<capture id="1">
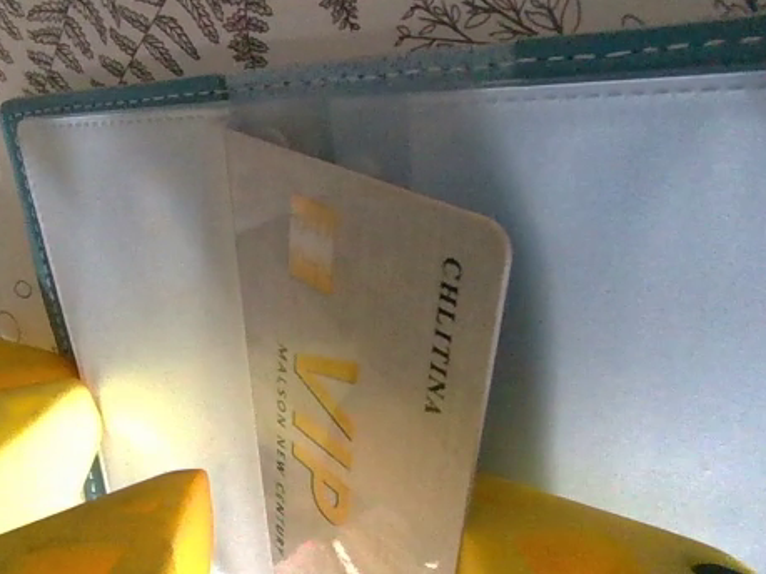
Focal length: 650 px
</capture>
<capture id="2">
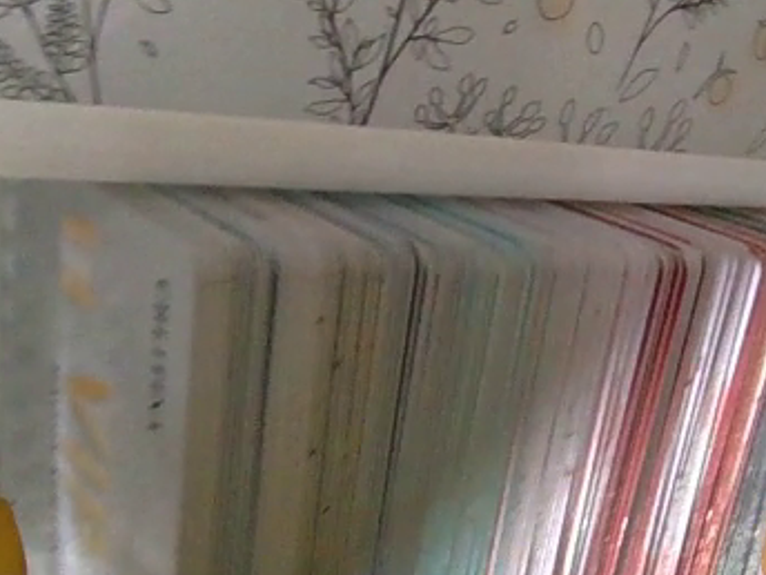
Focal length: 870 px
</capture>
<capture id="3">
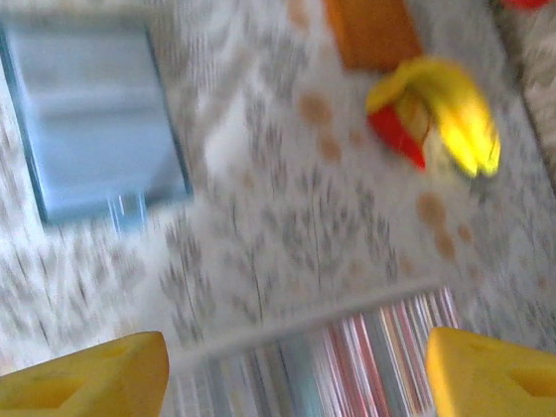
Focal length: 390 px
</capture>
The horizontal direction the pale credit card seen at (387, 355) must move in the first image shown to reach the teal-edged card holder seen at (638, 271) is right.
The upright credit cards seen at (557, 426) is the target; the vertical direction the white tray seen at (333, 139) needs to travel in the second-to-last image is down.
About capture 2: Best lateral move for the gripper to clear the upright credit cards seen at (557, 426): left.
